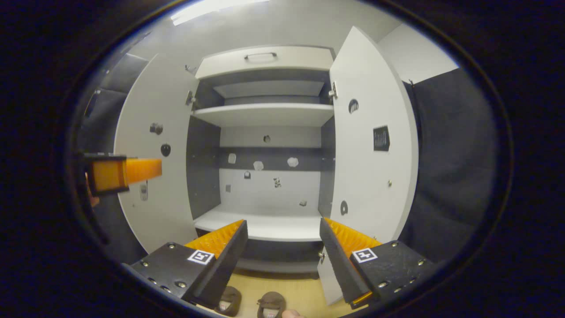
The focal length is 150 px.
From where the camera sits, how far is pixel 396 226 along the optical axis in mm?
115

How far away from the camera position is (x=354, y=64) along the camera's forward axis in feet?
0.654

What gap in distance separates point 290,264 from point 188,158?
0.594 metres

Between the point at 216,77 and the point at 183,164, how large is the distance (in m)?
0.363

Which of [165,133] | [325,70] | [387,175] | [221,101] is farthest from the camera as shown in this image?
[221,101]

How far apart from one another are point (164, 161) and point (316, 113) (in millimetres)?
481

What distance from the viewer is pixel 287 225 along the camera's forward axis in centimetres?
48.5

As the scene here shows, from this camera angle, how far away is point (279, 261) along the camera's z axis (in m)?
0.450

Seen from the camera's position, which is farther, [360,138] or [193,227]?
[193,227]

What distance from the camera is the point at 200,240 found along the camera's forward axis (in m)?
0.087

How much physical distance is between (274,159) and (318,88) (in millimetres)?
412

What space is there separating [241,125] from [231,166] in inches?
8.94

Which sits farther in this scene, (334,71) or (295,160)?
(295,160)

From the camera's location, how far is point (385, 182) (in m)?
0.155

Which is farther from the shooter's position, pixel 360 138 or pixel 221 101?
pixel 221 101

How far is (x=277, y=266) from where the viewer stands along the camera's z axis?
1.363 feet

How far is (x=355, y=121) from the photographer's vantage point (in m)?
0.243

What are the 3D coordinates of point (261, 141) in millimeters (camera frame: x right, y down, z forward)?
(-105, -112, 649)

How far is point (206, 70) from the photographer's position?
359 mm

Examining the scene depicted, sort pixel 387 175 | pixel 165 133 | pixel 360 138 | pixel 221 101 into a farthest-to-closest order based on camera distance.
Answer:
pixel 221 101
pixel 165 133
pixel 360 138
pixel 387 175

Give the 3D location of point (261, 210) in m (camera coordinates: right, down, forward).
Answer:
(-0.102, 0.255, 0.627)

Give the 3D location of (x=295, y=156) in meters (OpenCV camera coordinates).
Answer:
(0.052, -0.030, 0.645)

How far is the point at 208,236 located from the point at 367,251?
0.125m
